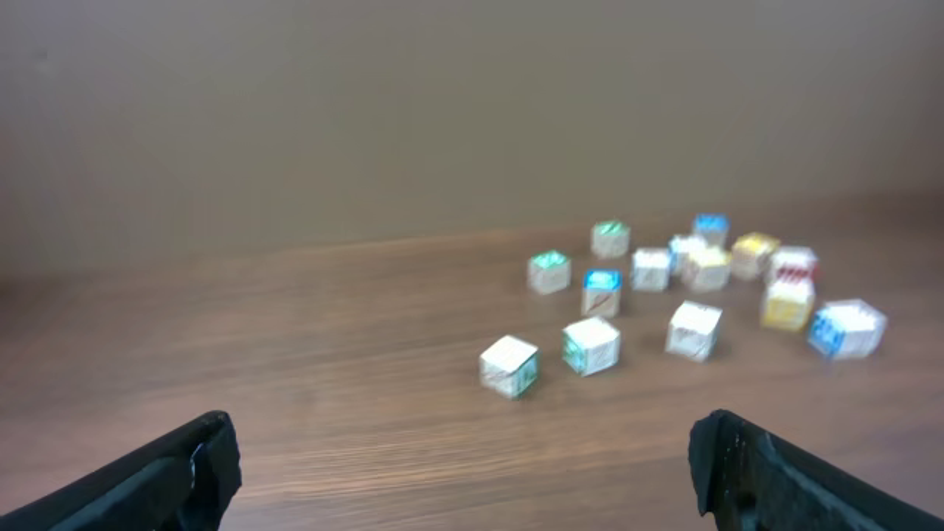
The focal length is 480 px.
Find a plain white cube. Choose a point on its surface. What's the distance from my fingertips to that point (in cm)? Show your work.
Where the fingertips would meet: at (469, 436), depth ≈ 9.5 cm
Plain white cube: at (592, 337), depth ≈ 37.1 cm
Forward = object depth − fingertip depth = 37.1 − 9.5 = 27.6 cm
Right of the fingertips ≈ 9.3 cm
Down from the fingertips ≈ 2.1 cm
Total distance = √(forward² + right² + down²) = √(27.6² + 9.3² + 2.1²) = 29.2 cm
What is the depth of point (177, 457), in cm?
7.6
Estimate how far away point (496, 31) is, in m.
0.535
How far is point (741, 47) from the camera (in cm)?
56.9
